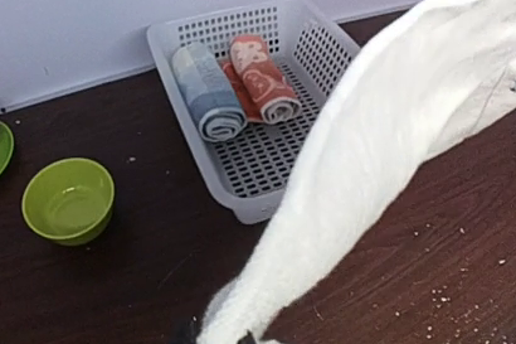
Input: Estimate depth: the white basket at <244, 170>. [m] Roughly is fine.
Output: It's roughly 0.54 m from the lens.
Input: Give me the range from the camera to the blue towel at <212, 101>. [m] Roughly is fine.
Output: The depth is 0.54 m.
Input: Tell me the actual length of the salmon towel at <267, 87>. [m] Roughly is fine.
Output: Roughly 0.14 m.
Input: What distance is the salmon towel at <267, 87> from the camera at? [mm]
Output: Looks like 558 mm.
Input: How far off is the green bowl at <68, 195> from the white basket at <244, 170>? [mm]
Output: Estimated: 226 mm.
